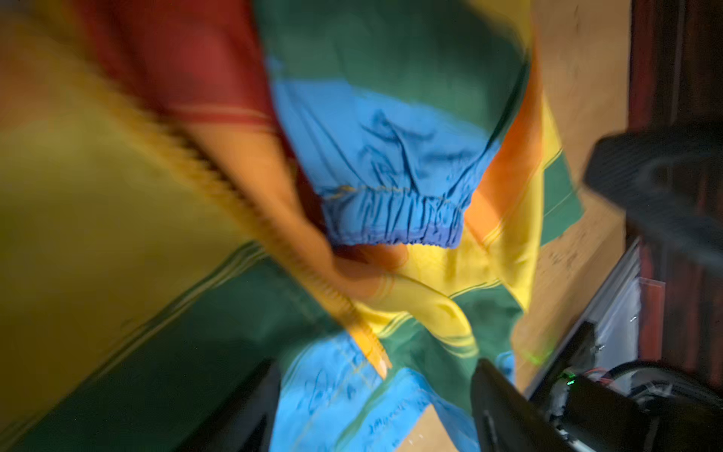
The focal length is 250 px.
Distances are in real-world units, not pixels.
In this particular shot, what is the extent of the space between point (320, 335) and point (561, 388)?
0.981 ft

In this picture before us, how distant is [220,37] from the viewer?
0.065 metres

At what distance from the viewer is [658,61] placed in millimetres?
339

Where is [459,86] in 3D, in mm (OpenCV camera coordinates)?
(35, -55, 104)

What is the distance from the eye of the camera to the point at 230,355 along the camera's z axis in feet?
0.309

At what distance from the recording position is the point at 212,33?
2.54 inches

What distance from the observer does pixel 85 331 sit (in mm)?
74

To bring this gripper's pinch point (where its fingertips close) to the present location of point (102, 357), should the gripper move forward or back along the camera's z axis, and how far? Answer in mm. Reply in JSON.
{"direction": "back", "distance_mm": 18}

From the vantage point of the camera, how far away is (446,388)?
12.9 cm

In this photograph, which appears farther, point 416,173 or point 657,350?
point 657,350

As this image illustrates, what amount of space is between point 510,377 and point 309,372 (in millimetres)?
139

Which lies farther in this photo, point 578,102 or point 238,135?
point 578,102

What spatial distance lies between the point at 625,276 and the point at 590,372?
180 mm

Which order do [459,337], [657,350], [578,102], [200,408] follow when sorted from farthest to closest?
[657,350]
[578,102]
[459,337]
[200,408]

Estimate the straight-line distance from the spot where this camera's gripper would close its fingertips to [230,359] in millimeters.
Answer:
53

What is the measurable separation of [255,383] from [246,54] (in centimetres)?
8.9

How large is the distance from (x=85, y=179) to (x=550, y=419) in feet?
1.278

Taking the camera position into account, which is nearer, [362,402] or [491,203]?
[362,402]

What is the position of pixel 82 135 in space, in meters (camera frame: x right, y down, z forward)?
(-0.076, -0.023, 0.066)

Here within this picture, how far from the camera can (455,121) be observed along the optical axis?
0.105 meters

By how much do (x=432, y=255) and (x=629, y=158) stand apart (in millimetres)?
93

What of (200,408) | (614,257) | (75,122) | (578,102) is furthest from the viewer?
(614,257)

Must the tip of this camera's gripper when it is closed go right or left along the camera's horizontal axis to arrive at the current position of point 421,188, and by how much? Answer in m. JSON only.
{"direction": "right", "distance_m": 0.021}

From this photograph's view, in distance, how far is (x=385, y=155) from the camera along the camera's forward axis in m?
0.093

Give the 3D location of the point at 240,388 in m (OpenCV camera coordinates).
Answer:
(-0.039, 0.044, 0.075)

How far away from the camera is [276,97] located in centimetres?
7.4

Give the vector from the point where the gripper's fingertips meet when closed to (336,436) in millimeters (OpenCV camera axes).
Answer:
(-17, 43, 29)
